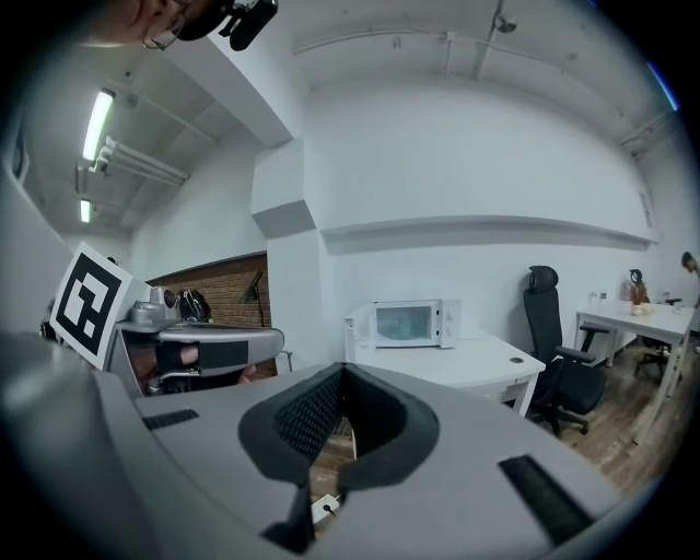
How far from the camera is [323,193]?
1.028 meters

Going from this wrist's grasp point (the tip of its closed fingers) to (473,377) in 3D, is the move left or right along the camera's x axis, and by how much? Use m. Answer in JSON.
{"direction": "right", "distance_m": 0.437}

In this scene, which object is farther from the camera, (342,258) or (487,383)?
(342,258)

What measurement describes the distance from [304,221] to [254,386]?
103.0 centimetres

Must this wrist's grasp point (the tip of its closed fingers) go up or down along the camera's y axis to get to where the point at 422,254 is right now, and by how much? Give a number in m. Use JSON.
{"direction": "up", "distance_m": 0.224}

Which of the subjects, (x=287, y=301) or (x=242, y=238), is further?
(x=242, y=238)

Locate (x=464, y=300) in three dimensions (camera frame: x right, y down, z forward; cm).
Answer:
(76.0, 13.4, 96.5)

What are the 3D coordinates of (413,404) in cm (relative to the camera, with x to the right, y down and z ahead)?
(2.8, 5.5, 6.0)

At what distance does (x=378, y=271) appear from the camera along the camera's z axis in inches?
43.52

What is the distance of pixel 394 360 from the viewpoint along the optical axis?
2.251ft

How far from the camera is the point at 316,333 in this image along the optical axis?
1008mm

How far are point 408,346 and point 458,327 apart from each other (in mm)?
270

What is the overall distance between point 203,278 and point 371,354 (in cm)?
198.9

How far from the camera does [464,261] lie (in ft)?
3.179

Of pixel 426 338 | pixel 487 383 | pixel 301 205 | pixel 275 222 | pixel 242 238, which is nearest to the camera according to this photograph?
pixel 487 383

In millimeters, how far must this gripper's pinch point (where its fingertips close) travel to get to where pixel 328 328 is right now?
997

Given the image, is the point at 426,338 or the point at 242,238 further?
the point at 242,238

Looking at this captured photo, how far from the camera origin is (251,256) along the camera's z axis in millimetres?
1312

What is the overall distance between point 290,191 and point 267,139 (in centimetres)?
48.5

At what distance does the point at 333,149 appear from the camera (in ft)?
3.310

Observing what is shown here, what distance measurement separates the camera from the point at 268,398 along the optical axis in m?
0.061

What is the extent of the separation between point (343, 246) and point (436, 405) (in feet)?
3.765

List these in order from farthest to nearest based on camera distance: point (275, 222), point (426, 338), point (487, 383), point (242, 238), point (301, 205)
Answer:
point (242, 238) > point (275, 222) > point (301, 205) > point (426, 338) > point (487, 383)

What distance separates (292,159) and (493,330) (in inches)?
69.81

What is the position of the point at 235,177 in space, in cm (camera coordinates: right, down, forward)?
(-111.8, -100.6, 128.0)

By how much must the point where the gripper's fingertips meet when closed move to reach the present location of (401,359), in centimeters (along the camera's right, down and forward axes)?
(24.4, 30.6, 58.2)

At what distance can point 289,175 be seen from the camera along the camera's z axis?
895 mm
